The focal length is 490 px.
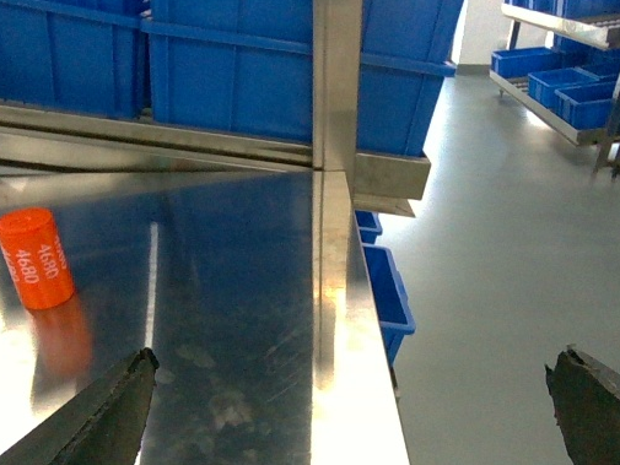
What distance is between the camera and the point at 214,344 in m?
0.413

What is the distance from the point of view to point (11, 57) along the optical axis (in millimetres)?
808

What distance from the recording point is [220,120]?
0.811m

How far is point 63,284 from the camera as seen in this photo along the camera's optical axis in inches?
17.95

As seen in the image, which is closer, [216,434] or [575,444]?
[575,444]

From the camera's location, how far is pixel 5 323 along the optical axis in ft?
1.417

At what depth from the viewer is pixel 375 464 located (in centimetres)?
31.1

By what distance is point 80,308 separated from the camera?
0.454 metres

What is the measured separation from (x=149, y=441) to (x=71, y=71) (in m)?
0.701

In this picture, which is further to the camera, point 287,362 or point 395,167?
point 395,167

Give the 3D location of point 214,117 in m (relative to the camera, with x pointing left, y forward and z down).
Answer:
(0.156, 0.807, -0.188)

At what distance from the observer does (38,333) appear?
0.422m

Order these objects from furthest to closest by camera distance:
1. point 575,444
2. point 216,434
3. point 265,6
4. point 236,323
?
point 265,6
point 236,323
point 216,434
point 575,444

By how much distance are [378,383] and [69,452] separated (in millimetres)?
325

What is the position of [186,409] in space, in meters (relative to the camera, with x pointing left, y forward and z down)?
(0.090, 0.350, 0.129)

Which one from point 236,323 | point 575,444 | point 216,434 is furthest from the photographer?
point 236,323

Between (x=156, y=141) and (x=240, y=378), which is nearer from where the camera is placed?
(x=240, y=378)

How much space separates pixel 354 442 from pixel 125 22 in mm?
721

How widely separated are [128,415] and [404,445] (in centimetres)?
27.6

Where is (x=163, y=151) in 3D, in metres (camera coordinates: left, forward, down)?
(0.229, 0.771, -0.126)

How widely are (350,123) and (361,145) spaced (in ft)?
0.380

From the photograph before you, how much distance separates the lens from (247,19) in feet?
2.413

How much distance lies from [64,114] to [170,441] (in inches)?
24.37
